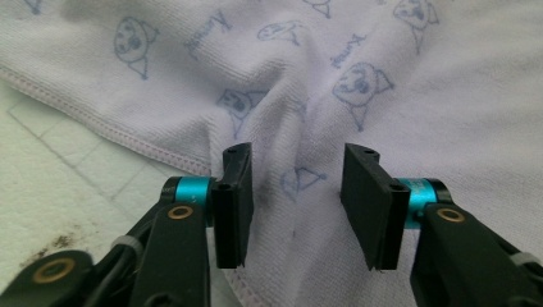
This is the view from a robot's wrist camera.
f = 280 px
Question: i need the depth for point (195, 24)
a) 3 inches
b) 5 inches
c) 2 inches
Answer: b

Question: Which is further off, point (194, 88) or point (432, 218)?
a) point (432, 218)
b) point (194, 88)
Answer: b

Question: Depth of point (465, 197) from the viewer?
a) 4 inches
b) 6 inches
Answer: a

